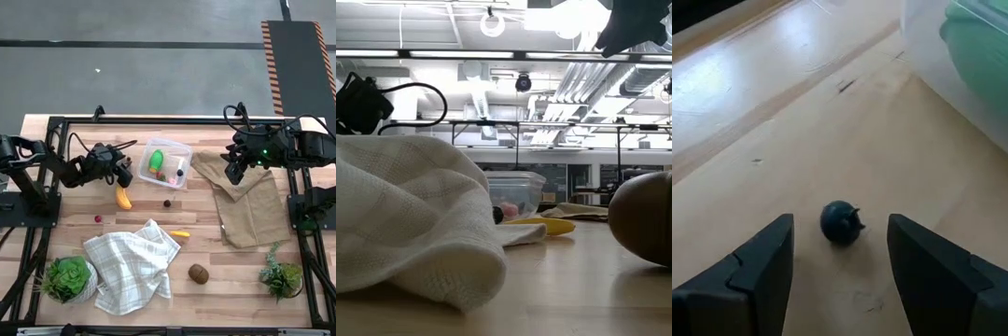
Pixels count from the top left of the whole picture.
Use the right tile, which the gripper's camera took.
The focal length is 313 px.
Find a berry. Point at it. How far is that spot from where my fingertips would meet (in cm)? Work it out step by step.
Where the fingertips would meet: at (847, 230), depth ≈ 11.0 cm
Berry: at (840, 221), depth ≈ 11.5 cm
Forward = object depth - fingertip depth = 11.5 - 11.0 = 0.5 cm
Right of the fingertips ≈ -0.2 cm
Down from the fingertips ≈ -0.2 cm
Straight-line distance = √(forward² + right² + down²) = √(0.5² + (-0.2)² + (-0.2)²) = 0.6 cm
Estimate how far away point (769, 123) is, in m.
0.150
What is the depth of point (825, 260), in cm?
11.3
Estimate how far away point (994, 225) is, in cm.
12.0
